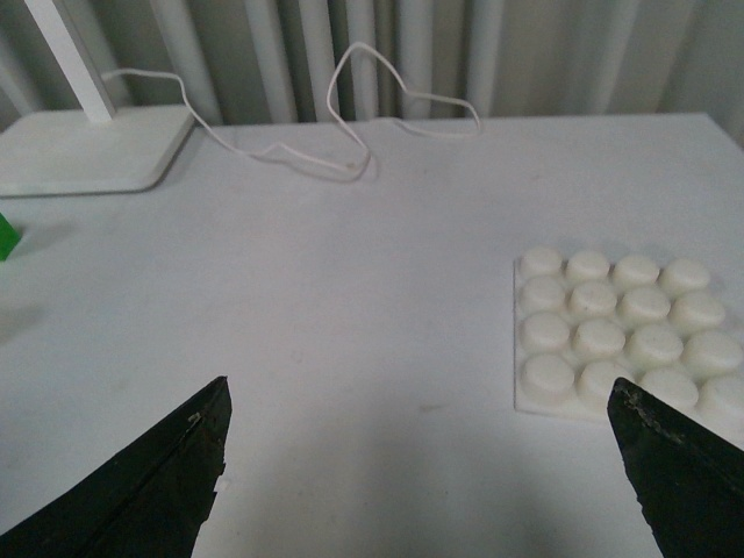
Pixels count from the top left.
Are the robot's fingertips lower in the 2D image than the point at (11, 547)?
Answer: No.
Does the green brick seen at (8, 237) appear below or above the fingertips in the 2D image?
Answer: Above.
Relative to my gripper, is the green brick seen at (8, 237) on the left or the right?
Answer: Left.
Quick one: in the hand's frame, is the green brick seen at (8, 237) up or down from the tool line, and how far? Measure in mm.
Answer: Down by 91 mm.
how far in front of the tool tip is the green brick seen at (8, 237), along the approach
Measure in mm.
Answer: 280 mm.
